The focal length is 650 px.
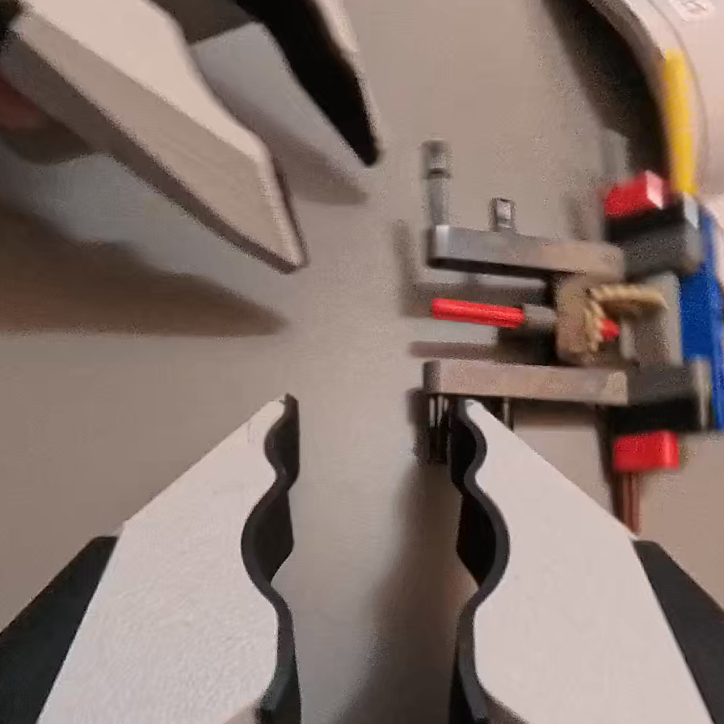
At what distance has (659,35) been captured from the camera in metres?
0.191

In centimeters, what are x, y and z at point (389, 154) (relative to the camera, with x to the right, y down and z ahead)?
(0.8, -5.4, 19.4)

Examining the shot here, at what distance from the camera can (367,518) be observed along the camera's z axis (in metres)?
0.148

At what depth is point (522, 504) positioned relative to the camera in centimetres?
9.6

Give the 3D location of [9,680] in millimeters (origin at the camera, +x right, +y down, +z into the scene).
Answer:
(-39, 36, 68)

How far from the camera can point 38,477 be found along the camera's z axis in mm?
143

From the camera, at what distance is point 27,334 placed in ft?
0.518

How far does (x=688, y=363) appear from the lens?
6.03 inches

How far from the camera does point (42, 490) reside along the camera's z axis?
0.142 metres

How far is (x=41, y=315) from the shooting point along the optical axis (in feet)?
0.526

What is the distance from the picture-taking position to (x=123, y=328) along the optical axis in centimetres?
16.1
